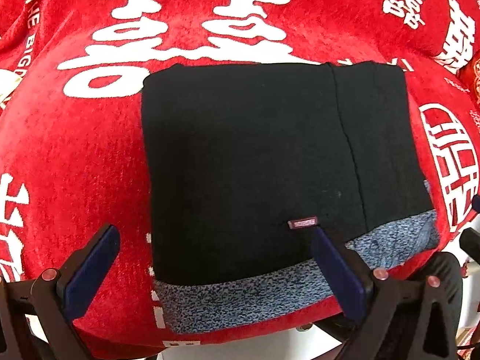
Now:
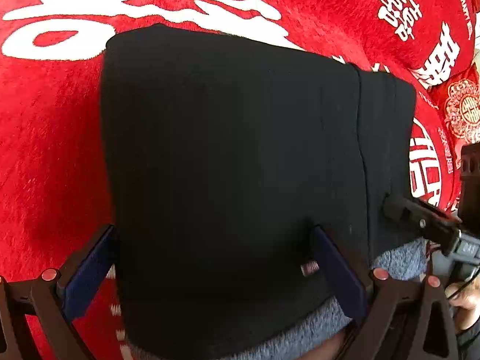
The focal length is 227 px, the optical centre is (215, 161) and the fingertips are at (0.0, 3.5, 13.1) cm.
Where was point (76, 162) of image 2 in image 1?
[129, 166]
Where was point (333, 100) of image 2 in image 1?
[311, 98]
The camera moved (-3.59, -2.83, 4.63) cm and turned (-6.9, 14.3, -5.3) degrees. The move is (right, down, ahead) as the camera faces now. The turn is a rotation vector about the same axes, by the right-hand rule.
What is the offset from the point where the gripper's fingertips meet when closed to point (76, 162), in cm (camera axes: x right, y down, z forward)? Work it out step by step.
Same point in image 1: (129, 166)
Lens distortion: significant, but it mostly cancels in the depth
Without the rotation = (129, 166) rotated by (6.9, -14.3, 5.3) degrees = (56, 125)
Shift in y = 125 − 162 = -37 px
Pixels from centre = 125 − 161 = -36 px
Depth = (focal length × move down − pixels from centre × move ahead) / shift = (227 × (-2.83) − (-36) × 4.63) / (-37) = (-642.41 − (-166.68)) / (-37) = -475.73 / (-37) = 12.9 cm
Right of the camera ≈ -9.1 cm
Down from the camera ≈ 0.0 cm
Offset = (right, down, depth) − fingertips = (-9.1, 0.0, 12.9) − (0.0, 3.5, 13.1) = (-9.1, -3.5, -0.2) cm
Would closing now pinch that exact spot? no
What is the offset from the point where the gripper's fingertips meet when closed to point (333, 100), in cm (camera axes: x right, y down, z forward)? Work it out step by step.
Same point in image 1: (311, 98)
Lens distortion: significant, but it mostly cancels in the depth
Without the rotation = (311, 98) rotated by (6.9, -14.3, 5.3) degrees = (258, 80)
Shift in x = 258 − 333 = -75 px
Pixels from centre = 258 − 215 = 43 px
Depth = (focal length × move right − pixels from centre × move ahead) / shift = (227 × (-3.59) − 43 × 4.63) / (-75) = (-814.93 − 199.09) / (-75) = -1014.02 / (-75) = 13.5 cm
Right of the camera ≈ 8.1 cm
Down from the camera ≈ -4.2 cm
Offset = (right, down, depth) − fingertips = (8.1, -4.2, 13.5) − (0.0, 3.5, 13.1) = (8.1, -7.7, 0.4) cm
Would closing now pinch that exact spot? no
